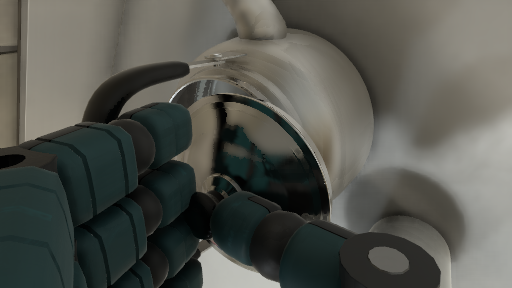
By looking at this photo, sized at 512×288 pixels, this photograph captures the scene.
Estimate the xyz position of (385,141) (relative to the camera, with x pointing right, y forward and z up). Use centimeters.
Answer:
(10.0, 26.7, 0.2)

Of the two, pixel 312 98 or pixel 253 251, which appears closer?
pixel 253 251

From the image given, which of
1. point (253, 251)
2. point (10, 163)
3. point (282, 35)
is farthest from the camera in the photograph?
point (282, 35)

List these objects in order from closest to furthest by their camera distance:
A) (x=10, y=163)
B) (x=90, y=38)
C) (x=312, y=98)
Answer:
(x=10, y=163) < (x=312, y=98) < (x=90, y=38)

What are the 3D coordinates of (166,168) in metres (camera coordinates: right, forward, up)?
(-0.040, 0.155, -0.011)

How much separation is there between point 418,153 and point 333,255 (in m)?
0.171

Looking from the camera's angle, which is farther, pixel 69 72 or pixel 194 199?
pixel 69 72

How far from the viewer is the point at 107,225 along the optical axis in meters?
0.115

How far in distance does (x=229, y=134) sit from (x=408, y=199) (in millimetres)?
174

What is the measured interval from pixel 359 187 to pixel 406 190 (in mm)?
37

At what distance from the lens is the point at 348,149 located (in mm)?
226

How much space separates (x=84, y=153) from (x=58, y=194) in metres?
0.022

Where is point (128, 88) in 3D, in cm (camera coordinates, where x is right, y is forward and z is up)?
(-5.8, 15.8, 2.5)

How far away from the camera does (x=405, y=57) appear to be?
0.241 metres

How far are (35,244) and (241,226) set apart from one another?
8.9 cm

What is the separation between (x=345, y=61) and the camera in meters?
0.250

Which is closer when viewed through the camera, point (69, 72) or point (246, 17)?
point (246, 17)

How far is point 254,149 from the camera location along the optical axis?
0.164 meters

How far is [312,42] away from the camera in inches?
9.60

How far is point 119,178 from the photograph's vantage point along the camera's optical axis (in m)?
0.114

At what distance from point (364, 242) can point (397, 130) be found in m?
0.160

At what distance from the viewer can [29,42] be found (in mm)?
314

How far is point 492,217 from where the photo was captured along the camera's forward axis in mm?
243
